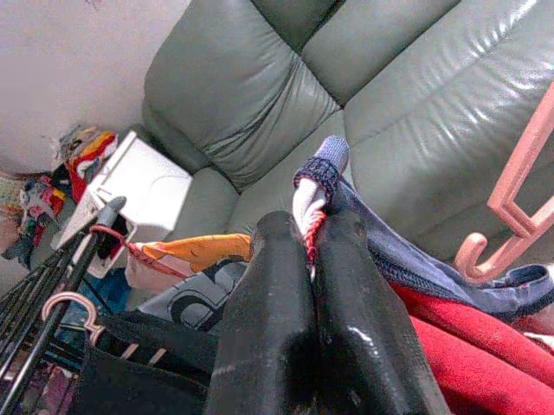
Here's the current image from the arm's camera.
What depth would a depth sensor at the camera report for the spot at [386, 110] in cm?
The spot at [386, 110] sits about 88.0 centimeters away.
What depth would a depth sensor at the camera report for the spot at [362, 229] in cm?
The spot at [362, 229] sits about 8.8 centimeters away.
What depth would a depth sensor at the camera report for the spot at [334, 22] in cm?
The spot at [334, 22] sits about 107.8 centimeters away.
What depth would a depth sensor at the camera report for the spot at [147, 230] in cm?
The spot at [147, 230] sits about 114.1 centimeters away.
What depth would a depth sensor at the camera report for the spot at [144, 150] in cm?
The spot at [144, 150] sits about 132.2 centimeters away.
What depth would a depth sensor at the camera report for the spot at [137, 143] in cm?
The spot at [137, 143] sits about 131.6 centimeters away.
What is the distance between the camera and the spot at [94, 186] in cm?
I'd say 108.5 centimeters.
